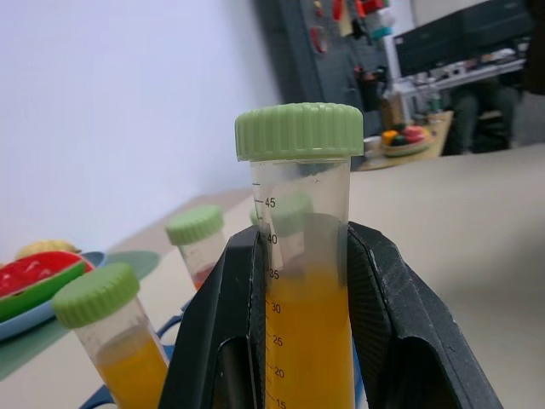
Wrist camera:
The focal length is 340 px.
Question: Estimate the camera's range to the surface at (283, 340). [millimetres] Use a full sentence.
Answer: Looking through the camera, the surface at (283, 340) is about 92 mm away.

Question: Please report how much more distance separates the camera from the surface at (271, 342) than from the surface at (231, 302). [millimetres] Use a full sentence.
Answer: The surface at (271, 342) is more remote from the camera than the surface at (231, 302) by 30 mm.

Question: Work out whether the surface at (348, 283) or the surface at (181, 328) is the more distant one. Use a full sentence.
Answer: For the surface at (348, 283) versus the surface at (181, 328), the deeper object is the surface at (348, 283).

Question: Compute the norm of the vector from the surface at (299, 285) to the surface at (283, 340). [millimetres] Use a full sentence.
Answer: The surface at (299, 285) and the surface at (283, 340) sit about 18 mm from each other.

Question: I need to know: is the surface at (299, 285) over 70 mm from the camera?
Answer: yes

Question: Where along the depth axis is the surface at (318, 332), counting from the camera (millimetres)? Tell me briefly.
Answer: The depth of the surface at (318, 332) is 89 mm.

